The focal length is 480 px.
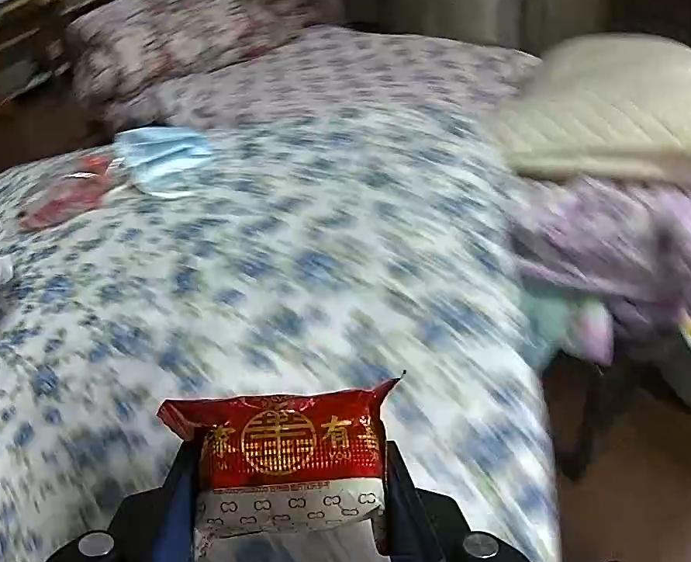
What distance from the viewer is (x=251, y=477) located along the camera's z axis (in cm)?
9.5

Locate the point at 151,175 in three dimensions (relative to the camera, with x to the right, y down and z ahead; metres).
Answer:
(-0.138, -0.080, 0.321)

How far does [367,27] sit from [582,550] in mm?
1823

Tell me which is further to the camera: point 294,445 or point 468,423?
point 468,423

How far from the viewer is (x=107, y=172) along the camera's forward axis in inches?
12.94

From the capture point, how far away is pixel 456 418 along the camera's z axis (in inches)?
7.05

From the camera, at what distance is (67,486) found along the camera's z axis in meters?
0.16

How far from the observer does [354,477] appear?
97 millimetres

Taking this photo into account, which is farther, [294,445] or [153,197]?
[153,197]

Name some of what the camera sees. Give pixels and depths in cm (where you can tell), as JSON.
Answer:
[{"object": "red snack packet", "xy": [289, 443], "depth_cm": 10.1}, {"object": "light blue face mask", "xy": [165, 160], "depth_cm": 32.8}, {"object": "cream pillow", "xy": [630, 117], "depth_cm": 41.8}, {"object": "red clear wrapper", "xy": [64, 199]}]

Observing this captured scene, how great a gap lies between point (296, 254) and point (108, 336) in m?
0.11

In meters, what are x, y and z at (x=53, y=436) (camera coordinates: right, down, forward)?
(-0.133, 0.069, 0.181)

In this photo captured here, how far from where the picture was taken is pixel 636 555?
20.70 inches

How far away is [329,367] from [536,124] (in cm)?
43.3

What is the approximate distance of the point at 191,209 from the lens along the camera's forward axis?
31.1 centimetres

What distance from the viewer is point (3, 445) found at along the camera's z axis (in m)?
0.18

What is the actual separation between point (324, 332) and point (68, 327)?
0.478 ft

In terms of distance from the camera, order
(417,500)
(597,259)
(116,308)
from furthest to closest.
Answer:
(597,259) → (116,308) → (417,500)
